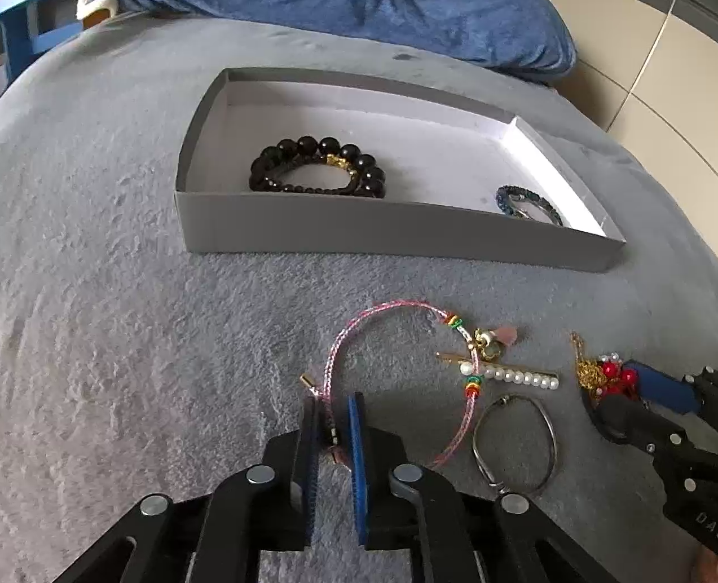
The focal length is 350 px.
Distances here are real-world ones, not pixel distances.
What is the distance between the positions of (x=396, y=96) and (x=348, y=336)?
0.244 m

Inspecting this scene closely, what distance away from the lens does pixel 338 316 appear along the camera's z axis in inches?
5.77

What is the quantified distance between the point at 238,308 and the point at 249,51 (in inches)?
17.36

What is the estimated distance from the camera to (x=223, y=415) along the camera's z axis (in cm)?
10.9

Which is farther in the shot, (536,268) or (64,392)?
(536,268)

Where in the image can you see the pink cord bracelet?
(369,321)

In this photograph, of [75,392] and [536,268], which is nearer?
[75,392]

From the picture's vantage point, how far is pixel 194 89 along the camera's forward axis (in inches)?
10.74

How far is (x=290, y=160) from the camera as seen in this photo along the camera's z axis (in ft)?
0.676

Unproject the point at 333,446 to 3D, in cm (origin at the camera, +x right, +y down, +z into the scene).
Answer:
(-0.9, 5.3, 11.2)

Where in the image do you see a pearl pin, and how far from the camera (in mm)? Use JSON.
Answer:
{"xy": [518, 374], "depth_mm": 145}

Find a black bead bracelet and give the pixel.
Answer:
(318,166)

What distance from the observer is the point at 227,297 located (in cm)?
13.9

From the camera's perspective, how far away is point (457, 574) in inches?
1.70

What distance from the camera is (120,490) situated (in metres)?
0.081

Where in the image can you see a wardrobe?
(685, 90)

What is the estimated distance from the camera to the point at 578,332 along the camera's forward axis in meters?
0.179

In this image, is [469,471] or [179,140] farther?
[179,140]

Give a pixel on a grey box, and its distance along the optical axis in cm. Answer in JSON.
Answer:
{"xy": [392, 234], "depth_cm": 16.3}

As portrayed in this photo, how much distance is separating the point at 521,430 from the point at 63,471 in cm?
18.4

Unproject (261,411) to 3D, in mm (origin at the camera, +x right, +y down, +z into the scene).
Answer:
(-34, 42, 114)

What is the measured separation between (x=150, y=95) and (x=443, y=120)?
28.9 cm

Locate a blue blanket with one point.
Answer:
(364, 0)
